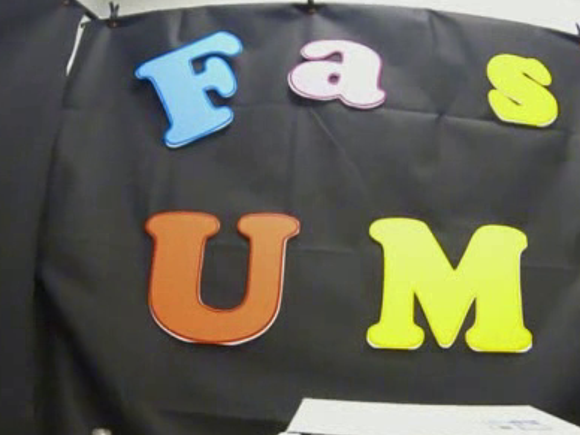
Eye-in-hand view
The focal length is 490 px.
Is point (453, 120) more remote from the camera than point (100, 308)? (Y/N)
Y
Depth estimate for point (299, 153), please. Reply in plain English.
Depth: 40.9 inches.
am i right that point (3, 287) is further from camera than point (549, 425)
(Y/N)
Y
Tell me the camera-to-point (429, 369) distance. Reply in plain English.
Roughly 33.0 inches.
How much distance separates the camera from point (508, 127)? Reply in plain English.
Roughly 41.0 inches.
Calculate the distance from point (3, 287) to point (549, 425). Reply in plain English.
Looks like 38.6 inches.
